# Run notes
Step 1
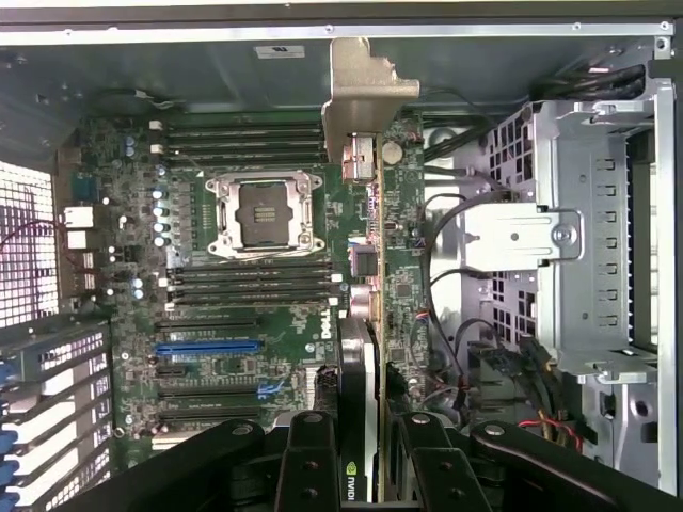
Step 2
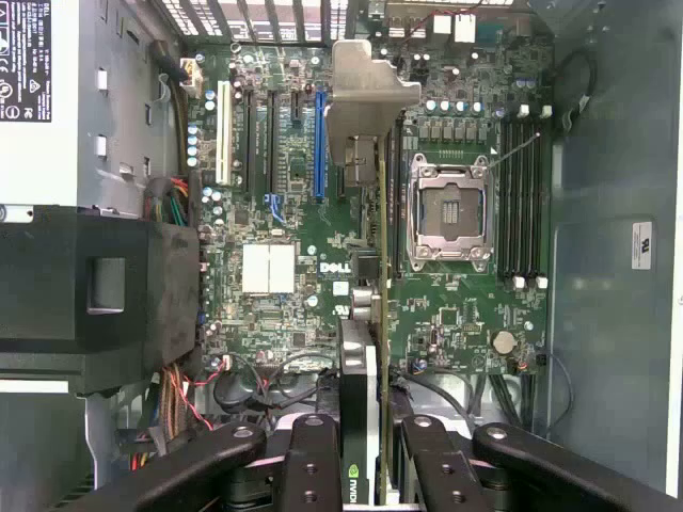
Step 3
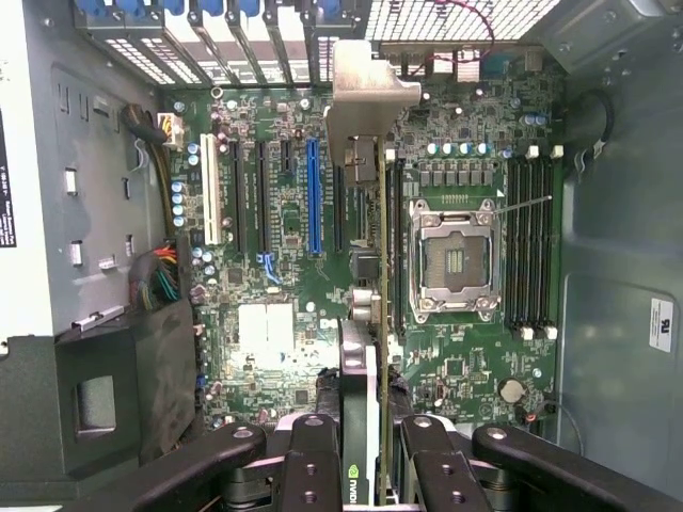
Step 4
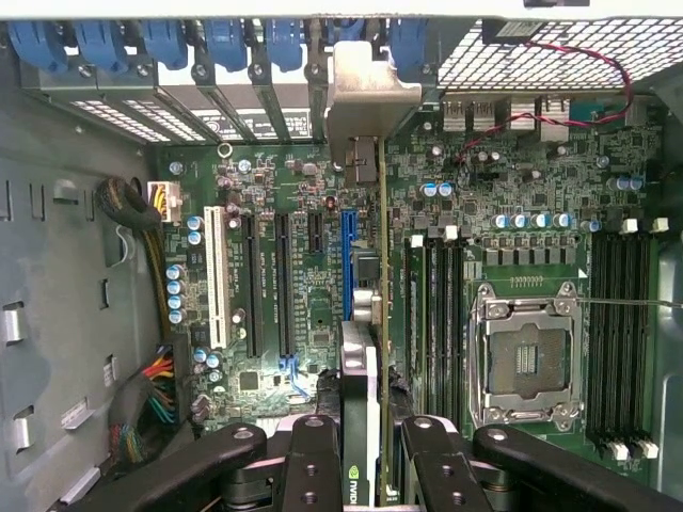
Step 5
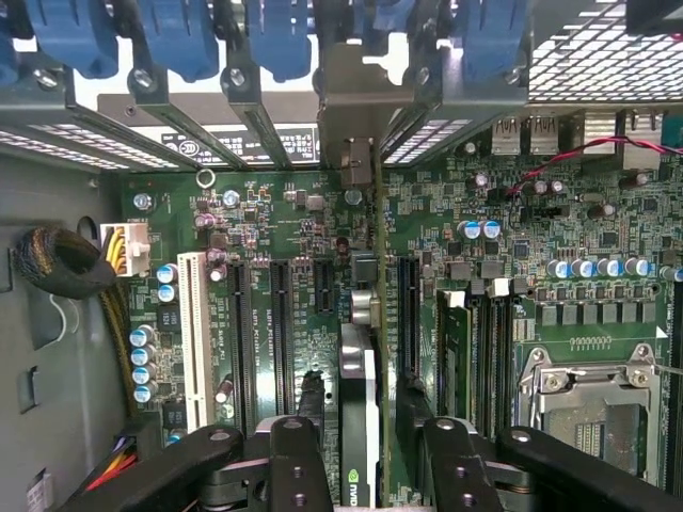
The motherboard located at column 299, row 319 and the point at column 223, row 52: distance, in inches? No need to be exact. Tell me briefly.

It comes to 5 inches.

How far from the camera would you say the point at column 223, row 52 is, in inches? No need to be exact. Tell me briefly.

Around 3 inches.

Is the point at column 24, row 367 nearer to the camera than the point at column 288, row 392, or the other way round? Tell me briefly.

The point at column 24, row 367 is closer.

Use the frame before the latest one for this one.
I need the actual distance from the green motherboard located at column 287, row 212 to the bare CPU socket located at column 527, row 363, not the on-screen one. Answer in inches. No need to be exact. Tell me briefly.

Somewhere around 7 inches.

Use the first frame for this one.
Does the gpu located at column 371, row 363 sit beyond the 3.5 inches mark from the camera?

yes

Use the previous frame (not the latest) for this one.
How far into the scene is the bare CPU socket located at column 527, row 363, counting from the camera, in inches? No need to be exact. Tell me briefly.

Roughly 11 inches from the viewpoint.

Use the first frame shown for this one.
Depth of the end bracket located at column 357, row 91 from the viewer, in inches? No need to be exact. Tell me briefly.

Depth: 5 inches.

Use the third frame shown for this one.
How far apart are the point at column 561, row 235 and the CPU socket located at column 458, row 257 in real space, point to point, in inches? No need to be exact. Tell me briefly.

It's about 4 inches.

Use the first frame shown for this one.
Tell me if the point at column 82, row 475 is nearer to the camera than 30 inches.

yes

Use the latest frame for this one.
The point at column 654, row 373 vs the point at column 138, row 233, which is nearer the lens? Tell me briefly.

the point at column 138, row 233

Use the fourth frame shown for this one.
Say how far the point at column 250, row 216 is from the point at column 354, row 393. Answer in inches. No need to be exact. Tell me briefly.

I'd say 6 inches.

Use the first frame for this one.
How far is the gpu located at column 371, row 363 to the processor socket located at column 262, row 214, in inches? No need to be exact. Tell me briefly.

roughly 10 inches

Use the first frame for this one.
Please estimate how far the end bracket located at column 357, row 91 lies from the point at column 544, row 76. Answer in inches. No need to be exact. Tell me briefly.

I get 10 inches.

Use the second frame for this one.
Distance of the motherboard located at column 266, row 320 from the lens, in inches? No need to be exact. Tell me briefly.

Roughly 14 inches.

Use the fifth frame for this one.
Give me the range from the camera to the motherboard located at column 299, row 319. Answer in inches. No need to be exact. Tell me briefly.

Roughly 8 inches from the viewpoint.

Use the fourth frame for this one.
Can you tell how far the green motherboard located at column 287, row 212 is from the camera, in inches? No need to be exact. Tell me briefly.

About 10 inches from the camera.

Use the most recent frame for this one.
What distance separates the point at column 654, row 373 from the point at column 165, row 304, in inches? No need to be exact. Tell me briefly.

Around 10 inches, point to point.

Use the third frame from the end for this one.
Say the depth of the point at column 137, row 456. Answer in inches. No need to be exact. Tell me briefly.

About 9 inches.

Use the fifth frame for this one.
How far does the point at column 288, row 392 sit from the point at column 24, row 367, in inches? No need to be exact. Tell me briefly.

I'd say 4 inches.

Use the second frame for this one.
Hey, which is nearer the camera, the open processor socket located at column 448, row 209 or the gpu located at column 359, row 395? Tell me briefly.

The gpu, I think.

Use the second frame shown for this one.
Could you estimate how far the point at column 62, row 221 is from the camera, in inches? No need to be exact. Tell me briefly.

The depth is 9 inches.

